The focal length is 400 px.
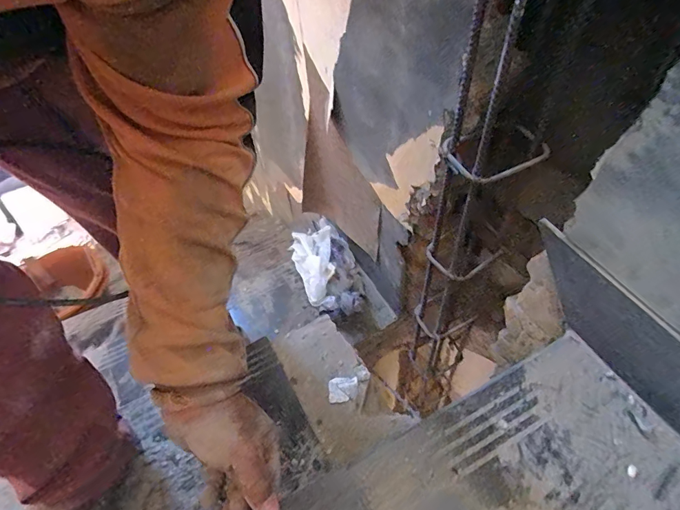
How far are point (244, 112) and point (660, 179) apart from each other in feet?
1.12

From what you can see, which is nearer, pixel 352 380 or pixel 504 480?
pixel 504 480

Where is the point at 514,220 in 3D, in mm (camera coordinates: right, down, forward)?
(207, -40, 460)

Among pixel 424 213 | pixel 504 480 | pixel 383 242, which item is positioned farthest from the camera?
pixel 383 242

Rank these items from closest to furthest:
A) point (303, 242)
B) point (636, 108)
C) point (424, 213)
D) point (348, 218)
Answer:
1. point (636, 108)
2. point (424, 213)
3. point (348, 218)
4. point (303, 242)

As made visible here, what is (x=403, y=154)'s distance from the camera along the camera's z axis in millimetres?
611

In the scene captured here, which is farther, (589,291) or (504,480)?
(589,291)

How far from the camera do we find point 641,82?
27.4cm

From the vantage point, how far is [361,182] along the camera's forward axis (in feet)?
2.58

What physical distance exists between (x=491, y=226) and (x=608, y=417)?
244mm

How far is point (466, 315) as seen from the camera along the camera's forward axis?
3.000ft

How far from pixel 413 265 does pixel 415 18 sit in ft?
1.35

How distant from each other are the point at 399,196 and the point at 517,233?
9.64 inches

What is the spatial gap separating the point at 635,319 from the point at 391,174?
0.41 metres

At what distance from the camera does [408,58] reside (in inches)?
19.98

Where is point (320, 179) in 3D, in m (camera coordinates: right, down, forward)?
(-0.044, -0.173, 0.933)

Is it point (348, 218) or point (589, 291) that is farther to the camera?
point (348, 218)

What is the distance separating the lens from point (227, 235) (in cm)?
35.0

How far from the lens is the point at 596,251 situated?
37.5 cm

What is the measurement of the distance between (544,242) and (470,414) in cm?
20.2

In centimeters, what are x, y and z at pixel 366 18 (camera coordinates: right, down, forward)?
(3.8, -32.6, 55.5)

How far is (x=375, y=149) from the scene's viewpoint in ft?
2.24

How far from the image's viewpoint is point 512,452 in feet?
1.22
